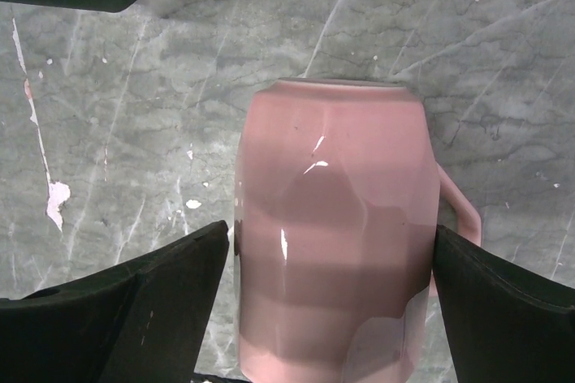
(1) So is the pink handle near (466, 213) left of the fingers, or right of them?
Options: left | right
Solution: right
